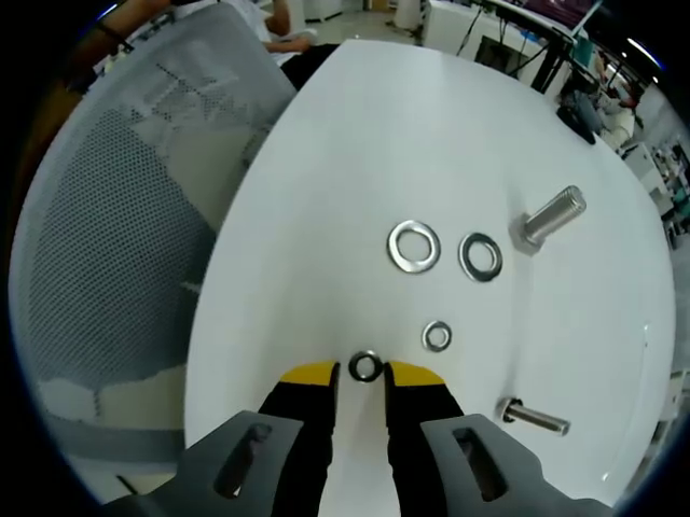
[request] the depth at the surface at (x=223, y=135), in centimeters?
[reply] 16.8 centimeters
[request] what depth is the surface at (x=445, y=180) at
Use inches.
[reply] 6.3 inches
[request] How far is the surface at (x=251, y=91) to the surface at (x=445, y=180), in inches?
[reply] 8.4 inches
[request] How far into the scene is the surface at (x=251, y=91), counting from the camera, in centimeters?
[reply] 17.2 centimeters
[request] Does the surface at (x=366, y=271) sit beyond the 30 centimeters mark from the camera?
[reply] no
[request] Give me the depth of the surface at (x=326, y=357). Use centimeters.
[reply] 12.4 centimeters
